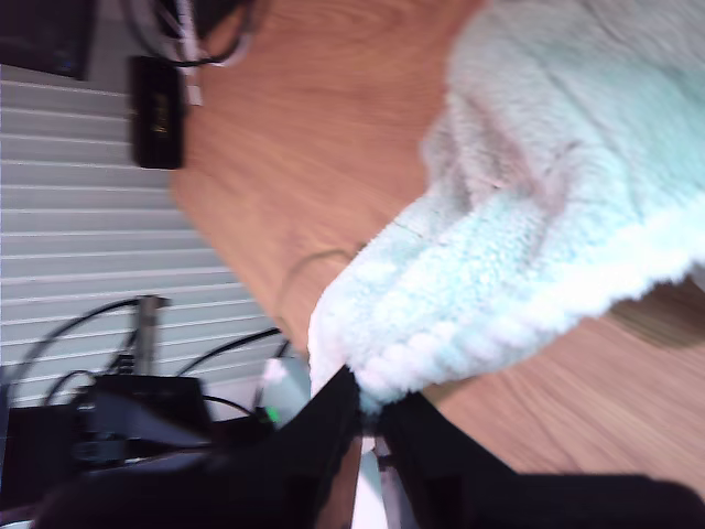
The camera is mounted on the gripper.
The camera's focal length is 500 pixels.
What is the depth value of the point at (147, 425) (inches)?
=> 9.7 inches
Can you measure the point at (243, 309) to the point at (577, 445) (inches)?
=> 35.3 inches
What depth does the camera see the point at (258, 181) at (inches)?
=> 20.4 inches
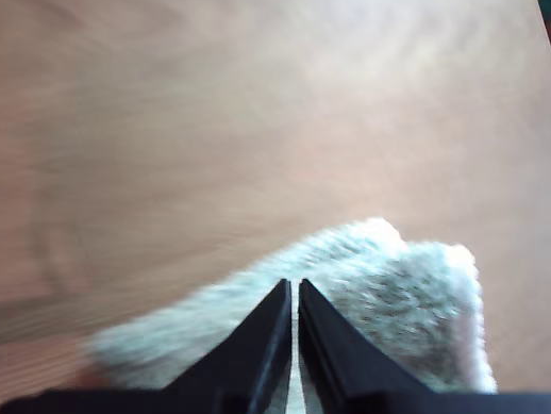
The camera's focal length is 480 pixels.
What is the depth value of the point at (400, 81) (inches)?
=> 8.7 inches
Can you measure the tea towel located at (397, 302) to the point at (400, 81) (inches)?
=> 4.0 inches
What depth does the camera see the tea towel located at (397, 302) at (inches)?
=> 7.6 inches
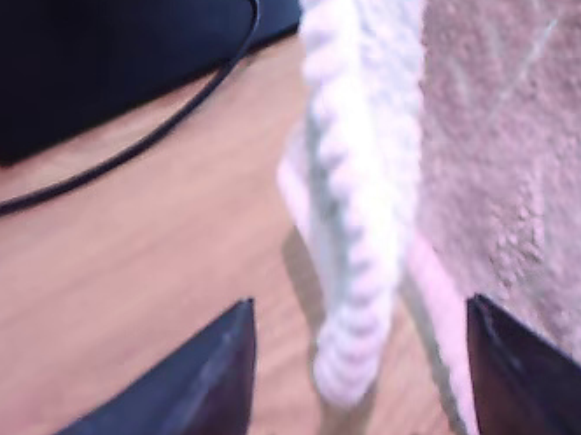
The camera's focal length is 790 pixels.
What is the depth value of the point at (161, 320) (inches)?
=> 10.3 inches
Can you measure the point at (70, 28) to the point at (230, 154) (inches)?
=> 5.0 inches
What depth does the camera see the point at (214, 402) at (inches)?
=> 4.3 inches
